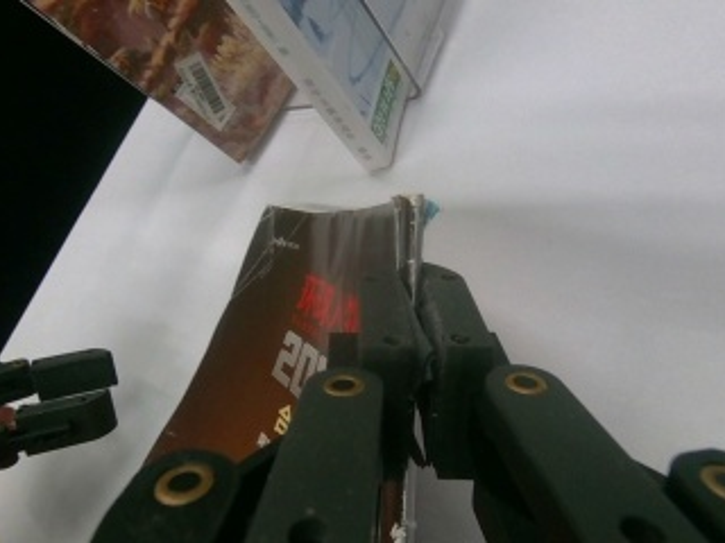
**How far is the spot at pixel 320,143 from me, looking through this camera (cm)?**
I'd say 31.2 cm.

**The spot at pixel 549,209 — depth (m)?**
Approximately 0.206 m.

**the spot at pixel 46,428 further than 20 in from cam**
No.

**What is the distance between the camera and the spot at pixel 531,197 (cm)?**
Somewhere near 21.4 cm.

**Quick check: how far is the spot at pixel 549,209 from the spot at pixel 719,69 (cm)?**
It's about 8.3 cm.

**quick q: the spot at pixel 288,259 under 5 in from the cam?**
No.

